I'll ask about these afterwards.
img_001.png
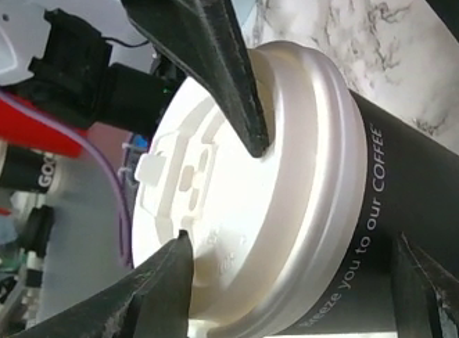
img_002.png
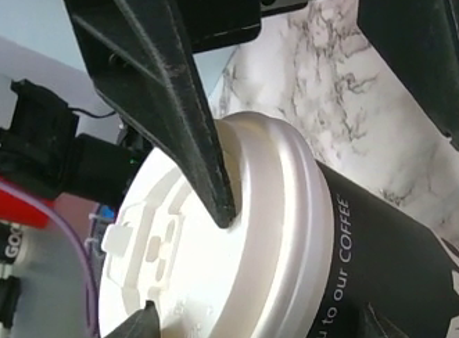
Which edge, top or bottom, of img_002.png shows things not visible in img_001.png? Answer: Top.
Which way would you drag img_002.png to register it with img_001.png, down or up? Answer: Up.
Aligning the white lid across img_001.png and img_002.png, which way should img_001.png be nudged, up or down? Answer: Down.
